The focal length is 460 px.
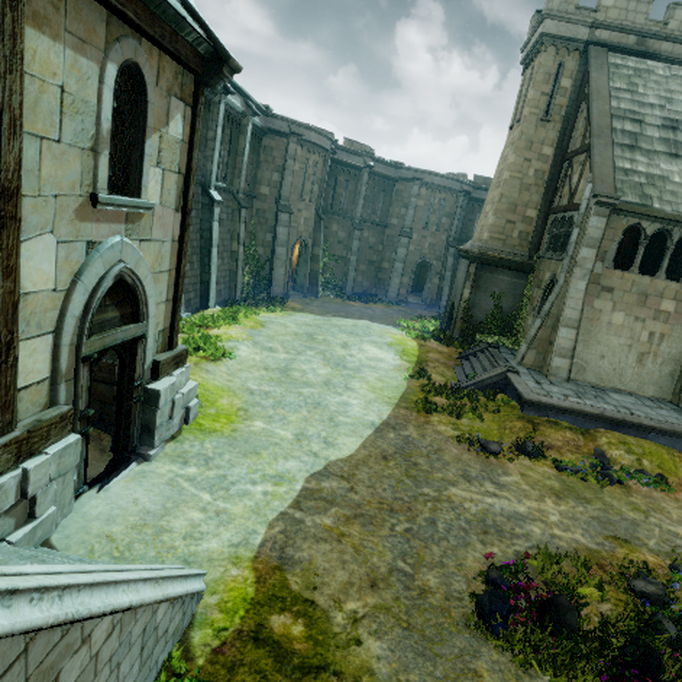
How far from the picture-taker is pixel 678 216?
51.9ft

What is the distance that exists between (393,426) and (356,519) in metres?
4.91

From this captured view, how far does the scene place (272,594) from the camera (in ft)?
21.7

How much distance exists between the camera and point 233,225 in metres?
24.3

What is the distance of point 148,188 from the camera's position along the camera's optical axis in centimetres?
792

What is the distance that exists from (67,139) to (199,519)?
19.3ft

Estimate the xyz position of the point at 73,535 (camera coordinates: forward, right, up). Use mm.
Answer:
(6908, -3848, -2803)

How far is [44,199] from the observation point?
228 inches

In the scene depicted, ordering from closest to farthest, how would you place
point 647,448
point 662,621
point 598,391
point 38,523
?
1. point 38,523
2. point 662,621
3. point 647,448
4. point 598,391

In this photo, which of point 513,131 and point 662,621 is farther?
point 513,131

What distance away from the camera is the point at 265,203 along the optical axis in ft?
91.2

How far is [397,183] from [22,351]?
1330 inches

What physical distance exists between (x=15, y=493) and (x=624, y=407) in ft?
53.2

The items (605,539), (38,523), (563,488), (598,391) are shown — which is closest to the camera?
(38,523)

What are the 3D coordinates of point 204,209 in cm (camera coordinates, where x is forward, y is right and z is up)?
(2060, -588, 574)

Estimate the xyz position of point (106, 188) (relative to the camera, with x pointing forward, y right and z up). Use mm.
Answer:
(6807, -3320, 2164)

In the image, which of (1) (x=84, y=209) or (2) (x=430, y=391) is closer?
(1) (x=84, y=209)

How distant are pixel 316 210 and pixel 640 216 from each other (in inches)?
782

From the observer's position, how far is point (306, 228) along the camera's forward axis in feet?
99.4

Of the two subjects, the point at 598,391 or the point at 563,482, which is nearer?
the point at 563,482

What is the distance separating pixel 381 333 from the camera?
74.4 feet

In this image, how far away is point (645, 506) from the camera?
1104 centimetres

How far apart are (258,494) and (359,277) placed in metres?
29.0
